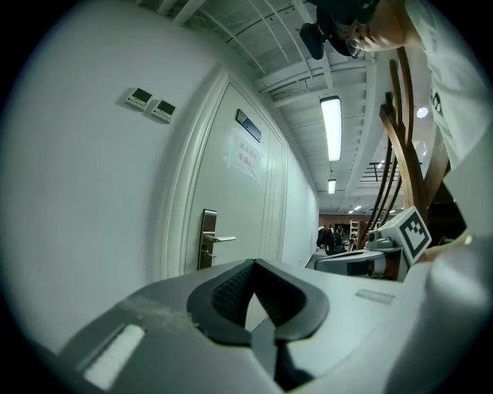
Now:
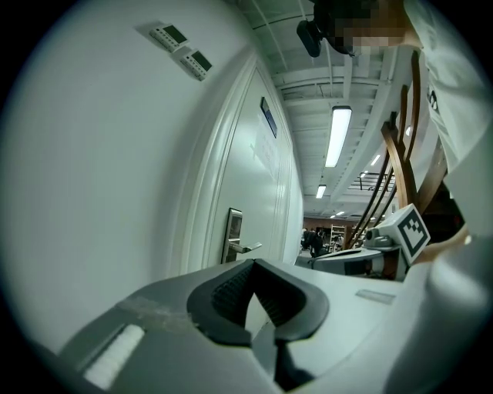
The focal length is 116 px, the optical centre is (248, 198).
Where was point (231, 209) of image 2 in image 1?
[205, 210]
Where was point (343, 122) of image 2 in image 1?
[335, 113]
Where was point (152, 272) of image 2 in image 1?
[145, 246]
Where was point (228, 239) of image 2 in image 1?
[202, 232]
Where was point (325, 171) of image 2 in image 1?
[333, 165]
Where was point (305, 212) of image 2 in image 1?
[321, 209]
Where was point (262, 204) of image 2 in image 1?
[244, 204]
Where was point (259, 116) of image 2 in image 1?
[234, 128]
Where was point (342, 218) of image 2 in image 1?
[361, 213]
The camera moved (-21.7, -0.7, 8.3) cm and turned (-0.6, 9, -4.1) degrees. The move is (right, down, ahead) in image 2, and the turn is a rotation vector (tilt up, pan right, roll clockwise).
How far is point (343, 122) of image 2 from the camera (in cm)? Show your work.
Same point in image 1: (335, 113)
Lens distortion: too large to triangulate
Depth by eye ≈ 89.7 cm
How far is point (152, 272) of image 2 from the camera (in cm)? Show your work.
Same point in image 1: (145, 246)
Lens distortion: too large to triangulate
Depth by eye ≈ 15.7 cm
